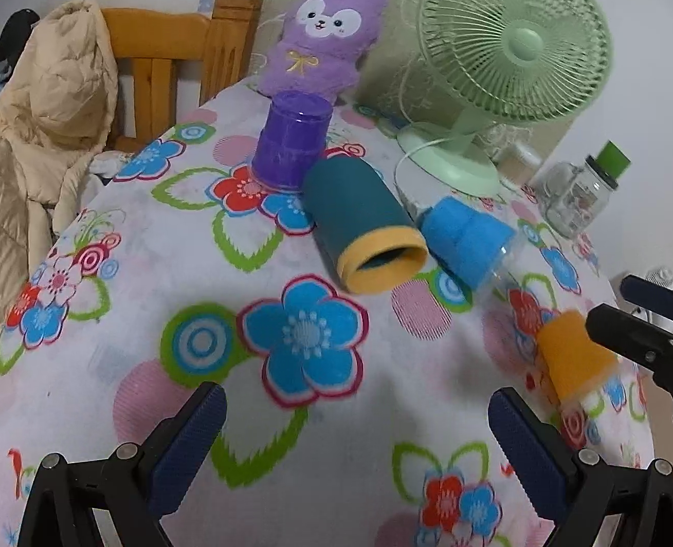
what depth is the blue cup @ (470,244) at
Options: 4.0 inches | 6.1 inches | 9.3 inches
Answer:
9.3 inches
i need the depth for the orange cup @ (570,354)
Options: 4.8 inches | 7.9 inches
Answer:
7.9 inches
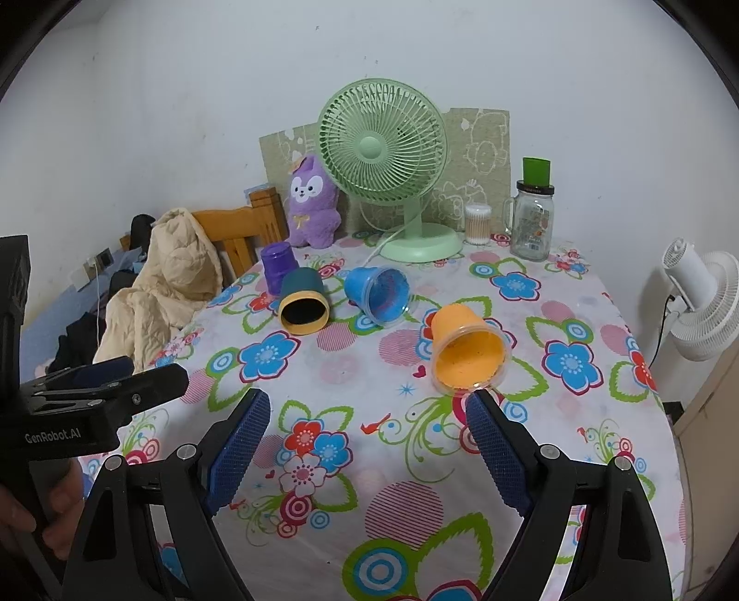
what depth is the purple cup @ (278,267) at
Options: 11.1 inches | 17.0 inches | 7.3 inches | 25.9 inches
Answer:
17.0 inches
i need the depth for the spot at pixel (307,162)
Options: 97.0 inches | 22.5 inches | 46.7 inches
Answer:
22.5 inches
